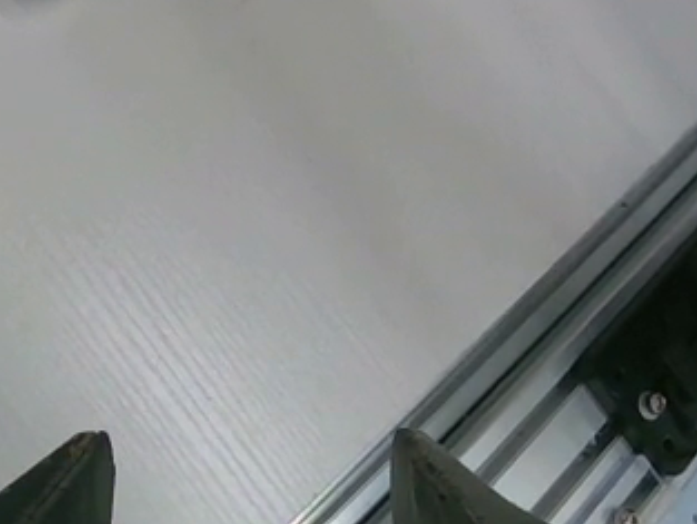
- measured depth of point x=295, y=81: 36.7 centimetres
- point x=439, y=119 observed depth: 40.1 centimetres
- estimated depth of point x=346, y=476: 33.4 centimetres
- distance camera to point x=526, y=344: 39.7 centimetres
- distance from camera to point x=234, y=5: 36.2 centimetres
